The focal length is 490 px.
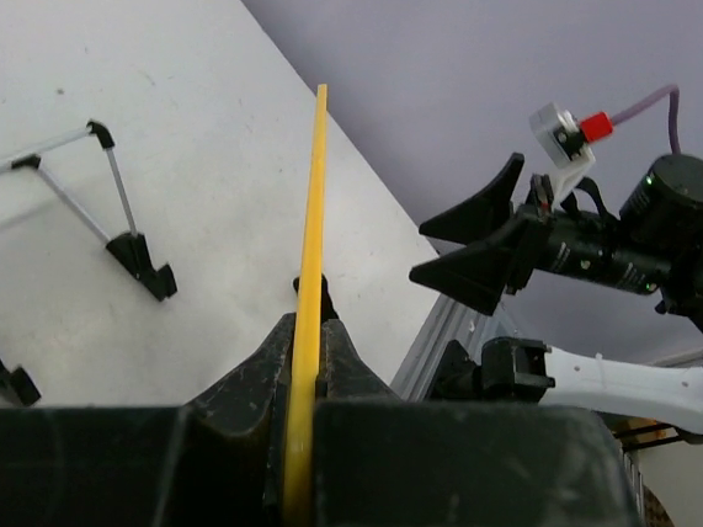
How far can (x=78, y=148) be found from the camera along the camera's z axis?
1.504 feet

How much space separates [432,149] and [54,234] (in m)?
0.58

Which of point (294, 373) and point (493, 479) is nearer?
point (493, 479)

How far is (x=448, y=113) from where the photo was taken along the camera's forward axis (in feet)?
2.52

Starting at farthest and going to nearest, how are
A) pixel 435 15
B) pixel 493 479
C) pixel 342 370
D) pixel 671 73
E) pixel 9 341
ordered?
pixel 435 15
pixel 671 73
pixel 9 341
pixel 342 370
pixel 493 479

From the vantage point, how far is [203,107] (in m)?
0.60

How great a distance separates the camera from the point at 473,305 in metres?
0.43

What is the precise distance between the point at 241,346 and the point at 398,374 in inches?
9.18

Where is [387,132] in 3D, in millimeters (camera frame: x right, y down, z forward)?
(60, -220, 819)

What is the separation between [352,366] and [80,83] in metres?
0.53

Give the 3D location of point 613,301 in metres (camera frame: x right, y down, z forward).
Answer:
(0.439, 0.063, 0.821)

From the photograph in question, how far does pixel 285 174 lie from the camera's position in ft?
2.14

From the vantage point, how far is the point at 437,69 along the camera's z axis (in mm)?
744

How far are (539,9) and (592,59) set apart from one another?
0.10 meters

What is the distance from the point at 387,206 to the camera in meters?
0.80

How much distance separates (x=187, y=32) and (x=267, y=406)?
2.261ft

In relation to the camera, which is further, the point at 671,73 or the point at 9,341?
the point at 671,73

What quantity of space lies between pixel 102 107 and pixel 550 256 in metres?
0.47

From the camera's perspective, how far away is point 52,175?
425 mm

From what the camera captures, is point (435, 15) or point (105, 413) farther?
point (435, 15)

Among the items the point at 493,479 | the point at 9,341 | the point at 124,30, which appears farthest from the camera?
the point at 124,30

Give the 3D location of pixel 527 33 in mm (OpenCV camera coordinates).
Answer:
(243, -317, 679)

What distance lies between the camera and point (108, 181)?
1.529 feet
